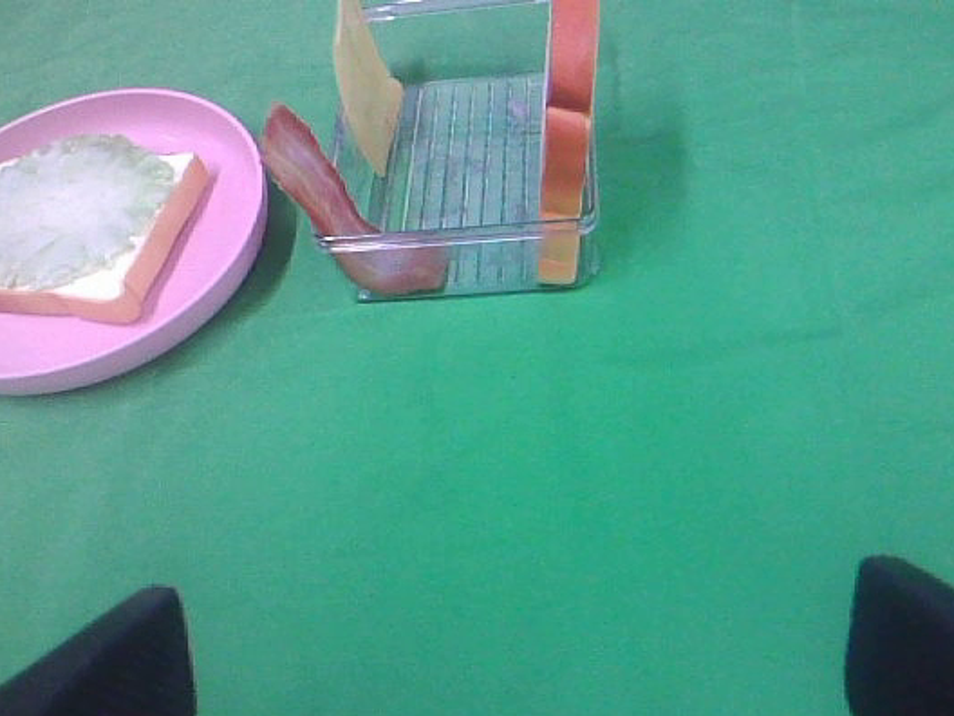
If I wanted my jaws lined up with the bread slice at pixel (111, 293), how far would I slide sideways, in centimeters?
Left by 18.0cm
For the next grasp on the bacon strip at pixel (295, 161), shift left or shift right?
Left
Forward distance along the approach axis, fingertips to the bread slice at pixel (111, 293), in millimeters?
327mm
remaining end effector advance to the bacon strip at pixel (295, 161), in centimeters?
31.0cm
